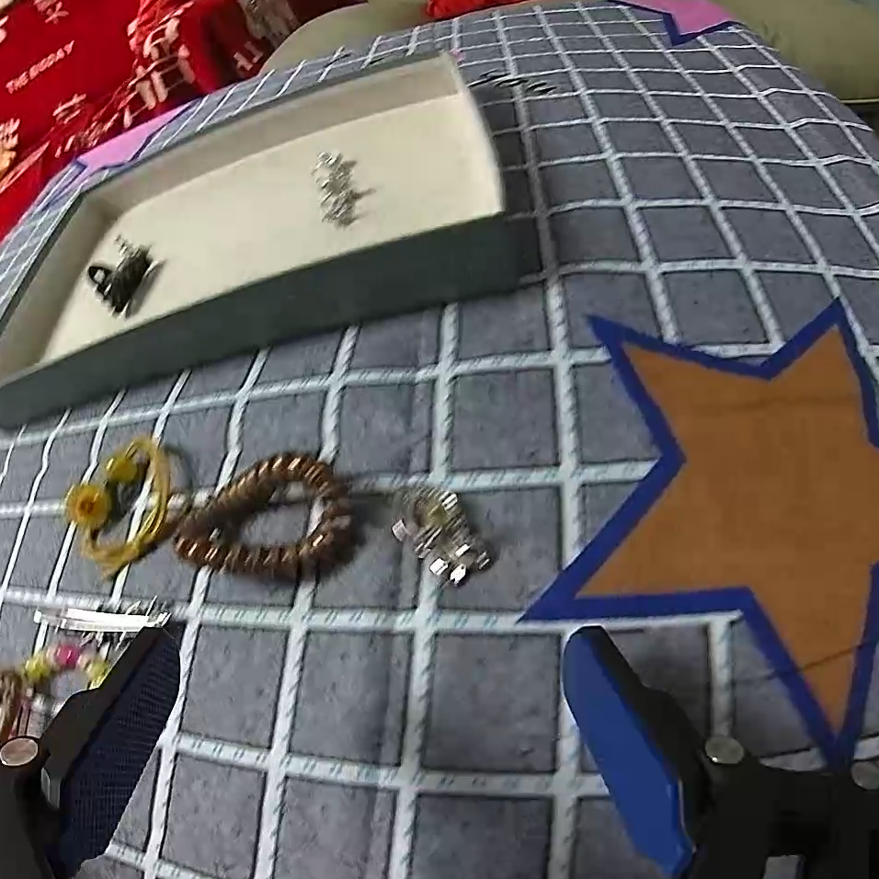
Query: From the viewpoint of someone standing in front of the camera but facing toward the lens, on which side, right or left, does the black hair clip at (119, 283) sit relative to the silver pendant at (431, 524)?
Result: Right
Query: To spot the black hair clip near the beginning of an edge-to-edge sweep of the photo, should the sweep begin at the right or left edge?
Result: Left
Query: With two side-by-side cameras at this spot, which would have the smaller pixel offset between views: the black hair clip or the silver pendant?
Result: The black hair clip
Query: If the gripper ignored the item closer to the image's bottom edge, which of the silver pendant or the black hair clip would it pick?
Result: The black hair clip
Query: Moving at the same steady speed straight from the camera, which could the gripper reach last, the black hair clip or the silver pendant?
Result: The black hair clip
